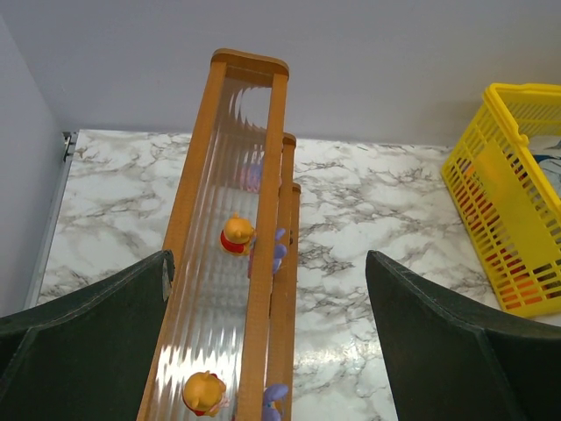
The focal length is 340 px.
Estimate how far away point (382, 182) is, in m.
0.81
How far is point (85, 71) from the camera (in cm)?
61.8
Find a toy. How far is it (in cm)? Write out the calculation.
Position in the image: (238, 232)
Edges: (223, 230), (253, 240)
Apparent span = √((253 − 223)² + (240 − 230)²) = 32 px
Actual span ≈ 3.0 cm
Distance = focal length × actual span ÷ apparent span = 340 × 3.0 ÷ 32 = 31.9 cm
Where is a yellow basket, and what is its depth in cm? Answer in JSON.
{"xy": [507, 202], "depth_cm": 65.3}
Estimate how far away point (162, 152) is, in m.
0.73
